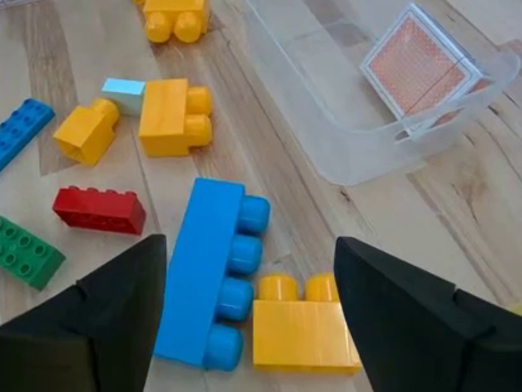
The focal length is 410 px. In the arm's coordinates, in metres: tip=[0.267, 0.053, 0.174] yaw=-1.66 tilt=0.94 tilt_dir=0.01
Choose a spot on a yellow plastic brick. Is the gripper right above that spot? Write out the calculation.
Yellow plastic brick: at (301, 337)
Spot straight below the gripper: (265, 358)
Error right in the picture ≈ 0.022 m
Error up in the picture ≈ 0.011 m
Picture right, in the arm's axes = (cos(yaw), sin(yaw)) = (cos(-1.66), sin(-1.66)) = (-0.089, -0.996)
Picture up, in the arm's axes = (-sin(yaw), cos(yaw)) = (0.996, -0.089)
Move = error right × picture right + error up × picture up = 0.022 × (-0.089, -0.996) + 0.011 × (0.996, -0.089) = (0.009, -0.023) m
Goal = tip + move = (0.267, 0.053) + (0.009, -0.023) = (0.276, 0.030) m
Distance to move = √(0.009² + (-0.023)²) = 0.025 m
Lined up (within 0.02 m)? 0.025 ≥ 0.02, so no
